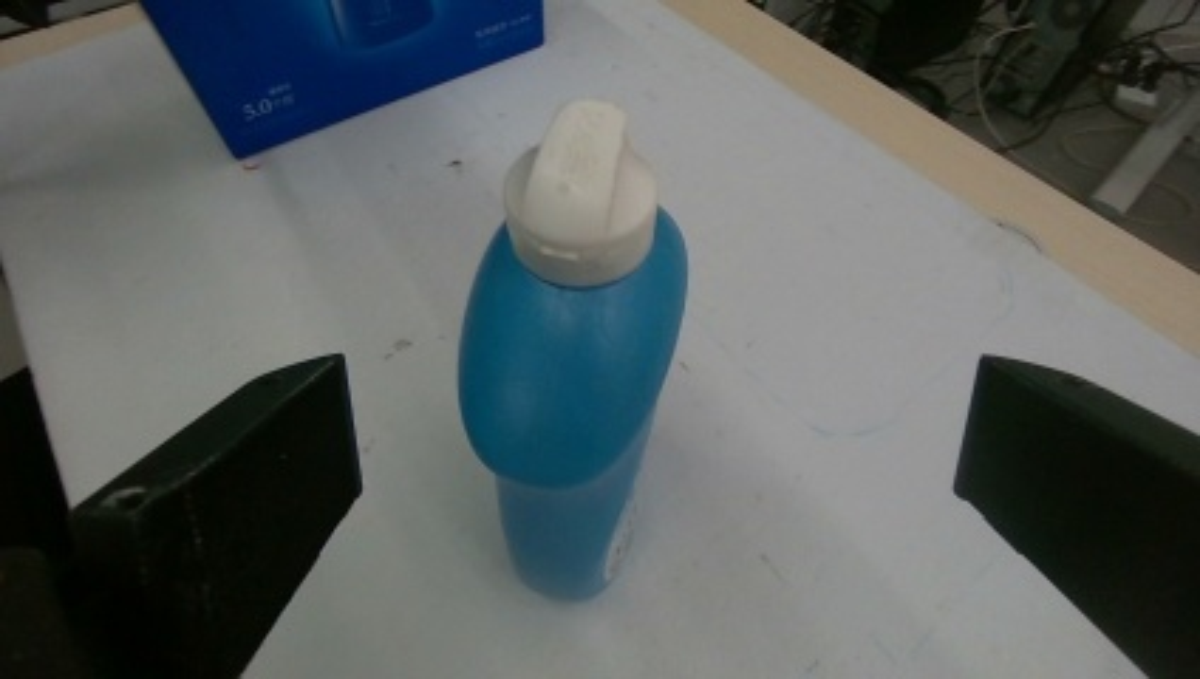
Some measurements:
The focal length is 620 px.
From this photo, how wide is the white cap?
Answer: 31 millimeters
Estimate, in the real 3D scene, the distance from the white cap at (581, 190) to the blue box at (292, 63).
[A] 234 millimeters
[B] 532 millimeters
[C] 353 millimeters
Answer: [C] 353 millimeters
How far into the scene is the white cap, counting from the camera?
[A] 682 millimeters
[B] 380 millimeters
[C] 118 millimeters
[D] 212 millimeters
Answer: [C] 118 millimeters
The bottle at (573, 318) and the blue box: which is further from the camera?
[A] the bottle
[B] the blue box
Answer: [B] the blue box
